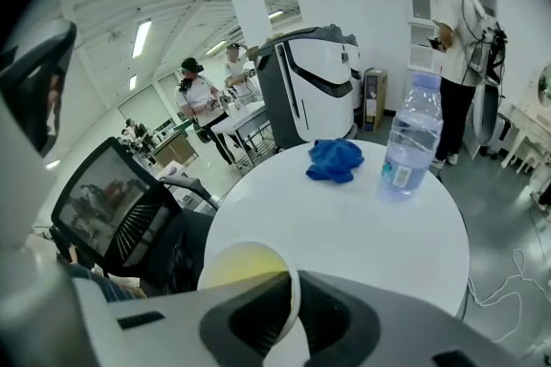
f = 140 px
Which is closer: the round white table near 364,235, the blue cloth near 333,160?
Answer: round white table
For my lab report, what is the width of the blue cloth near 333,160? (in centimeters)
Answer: 11.3
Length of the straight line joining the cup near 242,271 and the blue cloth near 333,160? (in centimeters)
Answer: 23.5
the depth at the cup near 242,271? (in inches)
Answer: 4.7
